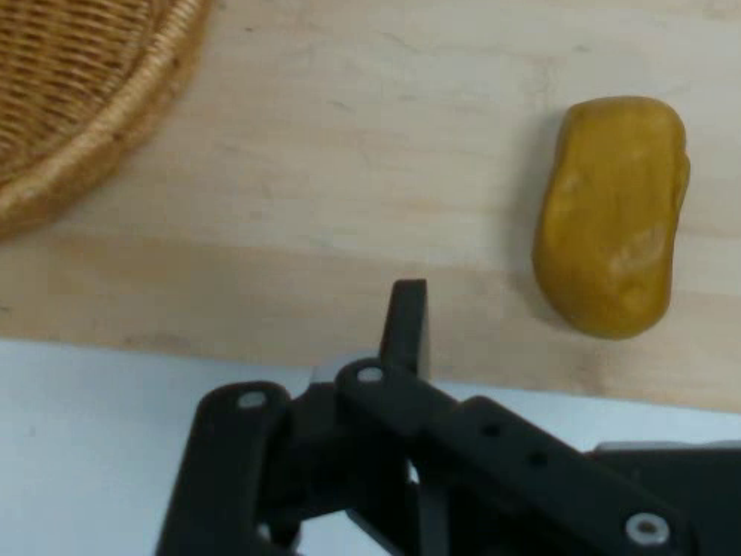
Query: Say the potato at column 613, row 214 is blown rightward. Does it drift toward the edge or the middle of the image?
Result: The edge.
Query: If we cropped this photo down to only its right half, would the potato at column 613, row 214 still be in it?
Result: Yes.
